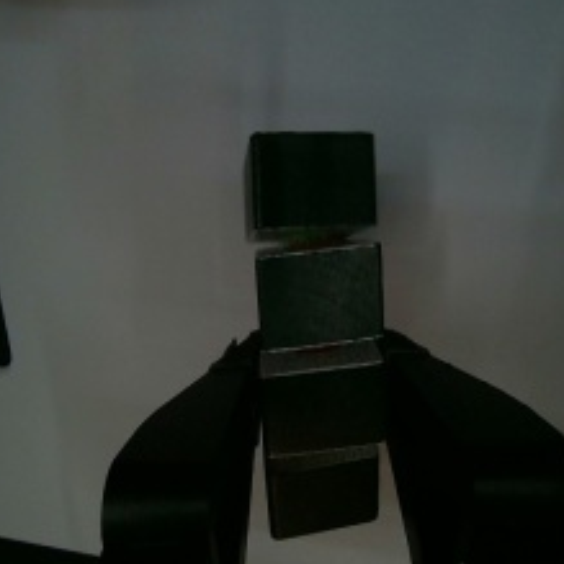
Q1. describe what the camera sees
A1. A dim view of four dark blocks lined up in a column between two black gripper fingers, against a plain pale grey background.

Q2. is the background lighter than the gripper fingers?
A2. Yes, the background is a lighter grey than the fingers.

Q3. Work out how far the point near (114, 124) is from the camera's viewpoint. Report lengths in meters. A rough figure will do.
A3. Approximately 0.17 metres.

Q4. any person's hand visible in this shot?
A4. No, none visible.

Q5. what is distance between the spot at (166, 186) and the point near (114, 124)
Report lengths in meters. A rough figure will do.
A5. Approximately 0.03 metres.

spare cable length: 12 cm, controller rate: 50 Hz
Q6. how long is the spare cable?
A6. The spare cable is 12 cm long.

